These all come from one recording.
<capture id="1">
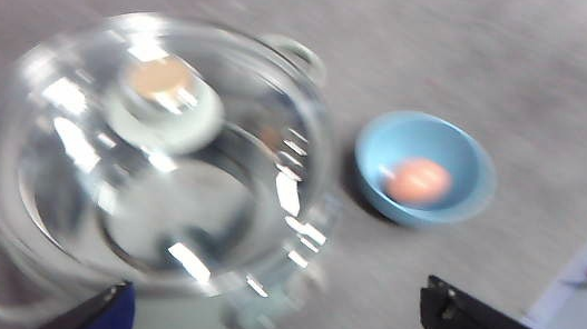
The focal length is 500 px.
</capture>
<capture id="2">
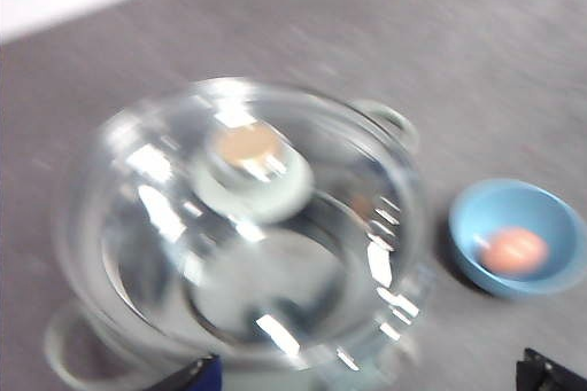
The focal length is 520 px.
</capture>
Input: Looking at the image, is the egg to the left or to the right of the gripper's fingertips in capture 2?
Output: Right
